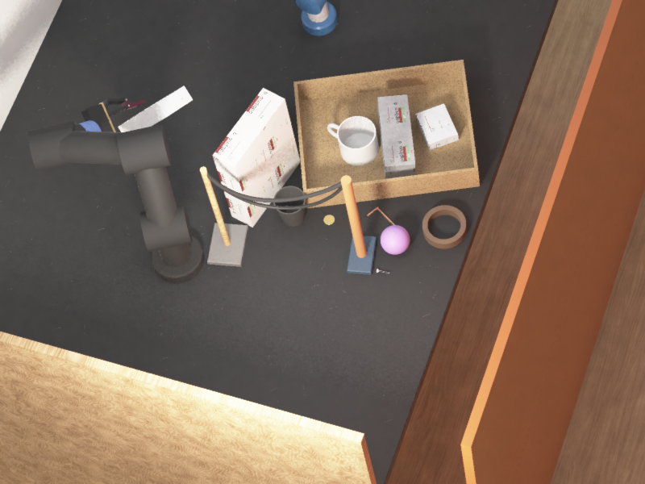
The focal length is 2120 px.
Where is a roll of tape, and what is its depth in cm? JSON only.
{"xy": [442, 212], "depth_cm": 483.6}
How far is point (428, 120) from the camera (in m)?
4.931
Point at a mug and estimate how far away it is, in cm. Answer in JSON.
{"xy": [356, 140], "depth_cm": 495.7}
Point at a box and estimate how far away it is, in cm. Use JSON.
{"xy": [437, 127], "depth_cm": 492.0}
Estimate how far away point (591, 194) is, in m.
4.700
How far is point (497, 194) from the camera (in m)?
5.669
